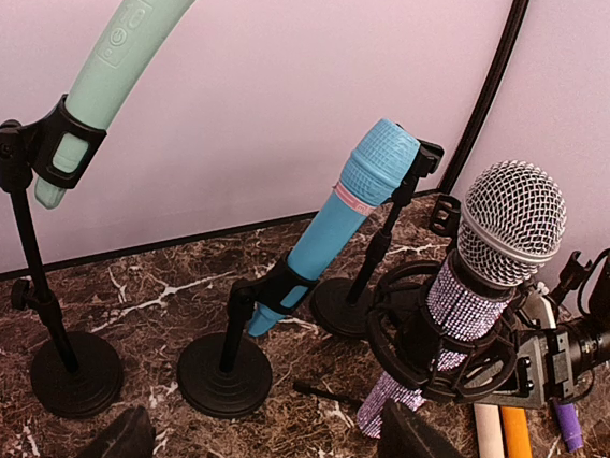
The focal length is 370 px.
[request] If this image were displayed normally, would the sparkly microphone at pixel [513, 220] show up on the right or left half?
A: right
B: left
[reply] A: right
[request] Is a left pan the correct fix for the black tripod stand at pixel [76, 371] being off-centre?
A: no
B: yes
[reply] B: yes
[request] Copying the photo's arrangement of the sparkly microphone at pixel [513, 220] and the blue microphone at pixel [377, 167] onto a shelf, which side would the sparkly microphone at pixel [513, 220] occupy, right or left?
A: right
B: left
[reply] A: right
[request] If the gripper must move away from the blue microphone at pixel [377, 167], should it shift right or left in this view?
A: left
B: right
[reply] A: left
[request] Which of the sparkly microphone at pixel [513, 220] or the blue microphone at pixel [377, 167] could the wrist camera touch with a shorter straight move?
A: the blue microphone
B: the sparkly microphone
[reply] B: the sparkly microphone
